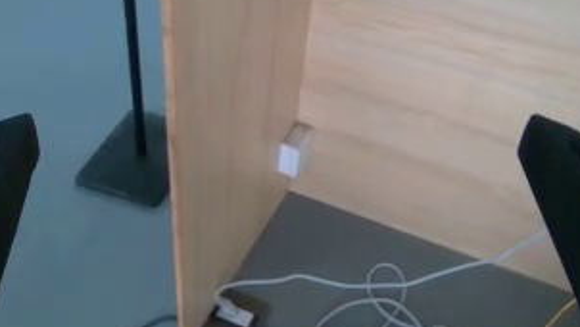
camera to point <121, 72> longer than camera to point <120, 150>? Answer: Yes.
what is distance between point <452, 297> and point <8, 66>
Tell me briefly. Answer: The vector from point <452, 297> to point <8, 66> has a length of 1.28m.
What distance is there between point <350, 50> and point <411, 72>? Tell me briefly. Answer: In the real scene, point <350, 50> and point <411, 72> are separated by 0.11m, point to point.
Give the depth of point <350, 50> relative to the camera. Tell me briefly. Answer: Measured from the camera, point <350, 50> is 1.15m away.
